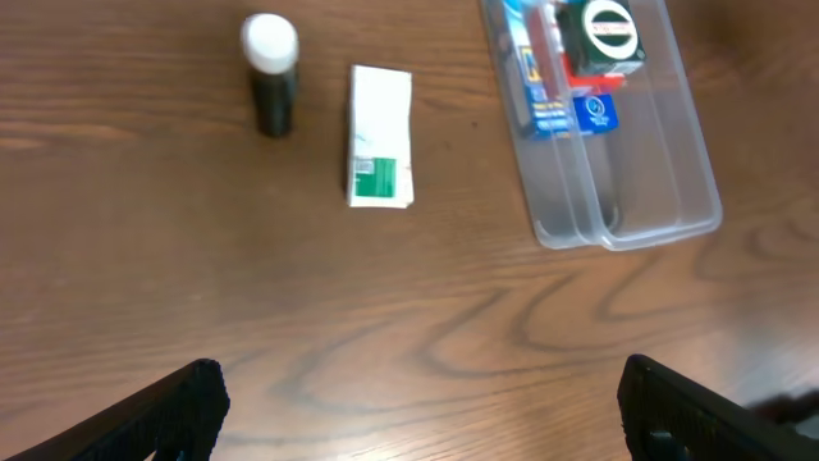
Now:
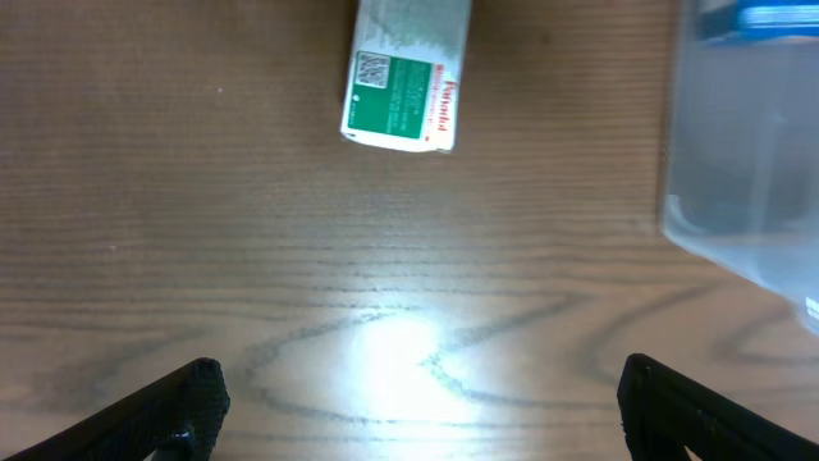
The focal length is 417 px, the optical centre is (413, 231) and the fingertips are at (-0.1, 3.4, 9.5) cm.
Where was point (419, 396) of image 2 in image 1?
[416, 381]
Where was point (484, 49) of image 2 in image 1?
[418, 153]
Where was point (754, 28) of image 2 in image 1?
[543, 130]
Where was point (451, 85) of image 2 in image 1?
[407, 168]
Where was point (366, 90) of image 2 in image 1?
[362, 175]
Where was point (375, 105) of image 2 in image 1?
[368, 182]
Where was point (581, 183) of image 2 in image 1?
[486, 220]
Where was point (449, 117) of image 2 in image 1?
[409, 185]
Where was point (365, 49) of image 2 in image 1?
[358, 154]
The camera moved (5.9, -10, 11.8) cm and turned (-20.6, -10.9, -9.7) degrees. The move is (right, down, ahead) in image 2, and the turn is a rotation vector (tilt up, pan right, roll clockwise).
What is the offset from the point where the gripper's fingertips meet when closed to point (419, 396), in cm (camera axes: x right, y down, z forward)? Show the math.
Match in image 1: (416, 381)
Lens distortion: small
Without the rotation = (416, 381) rotated by (20.6, 10.9, 9.7) degrees = (482, 231)
Parallax in y = 231 - 396 = -165 px
Pixels from centre = 231 - 231 = 0 px
Depth = (focal length · move down - pixels from centre · move ahead) / parallax = (417 · (-10) - 0 · 11.8) / (-165) = (-4170 - 0) / (-165) = -4170 / (-165) = 25.3 cm
Right of the camera = (x - centre x) · depth / focal length = (419 - 413) · 25.3 / 417 = 0.4 cm
Down from the camera = (y - centre y) · depth / focal length = (396 - 231) · 25.3 / 417 = 10.0 cm
Offset = (right, down, depth) - fingertips = (0.4, 10.0, 25.3) - (-0.1, 3.4, 9.5) = (0.5, 6.6, 15.8) cm
Between the fingers? no
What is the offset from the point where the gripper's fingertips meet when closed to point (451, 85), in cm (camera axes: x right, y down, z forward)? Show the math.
Match in image 1: (407, 168)
Lens distortion: small
Without the rotation = (407, 168) rotated by (20.6, 10.9, 9.7) degrees = (519, 3)
Parallax in y = 3 - 85 = -82 px
Pixels from centre = 3 - 231 = -228 px
Depth = (focal length · move down - pixels from centre · move ahead) / parallax = (417 · (-10) - (-228) · 11.8) / (-82) = (-4170 - (-2690.4)) / (-82) = -1479.6 / (-82) = 18.0 cm
Right of the camera = (x - centre x) · depth / focal length = (451 - 413) · 18.0 / 417 = 1.6 cm
Down from the camera = (y - centre y) · depth / focal length = (85 - 231) · 18.0 / 417 = -6.3 cm
Offset = (right, down, depth) - fingertips = (1.6, -6.3, 18.0) - (-0.1, 3.4, 9.5) = (1.7, -9.7, 8.5) cm
Between the fingers? no
